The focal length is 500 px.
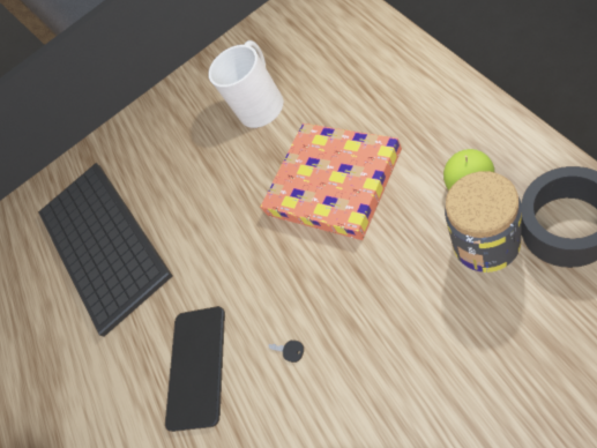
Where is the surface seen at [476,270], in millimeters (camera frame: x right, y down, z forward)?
(206, 54, 558)

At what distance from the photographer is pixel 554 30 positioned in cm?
148.8

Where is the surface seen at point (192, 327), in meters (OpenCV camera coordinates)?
(-0.141, 0.139, 0.671)

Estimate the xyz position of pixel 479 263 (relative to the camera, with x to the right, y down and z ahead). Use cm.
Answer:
(20.2, 4.4, 53.7)

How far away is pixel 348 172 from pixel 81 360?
0.462 m

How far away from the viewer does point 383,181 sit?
2.157 ft

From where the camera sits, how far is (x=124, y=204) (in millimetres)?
827

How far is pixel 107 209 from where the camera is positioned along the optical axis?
828mm

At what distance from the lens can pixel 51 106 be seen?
0.903m

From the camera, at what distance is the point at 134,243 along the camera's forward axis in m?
0.771

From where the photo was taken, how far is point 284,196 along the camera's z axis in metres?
0.691

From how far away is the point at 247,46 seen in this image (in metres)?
0.763

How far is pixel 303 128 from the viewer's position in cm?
73.7

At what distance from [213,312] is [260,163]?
0.242m
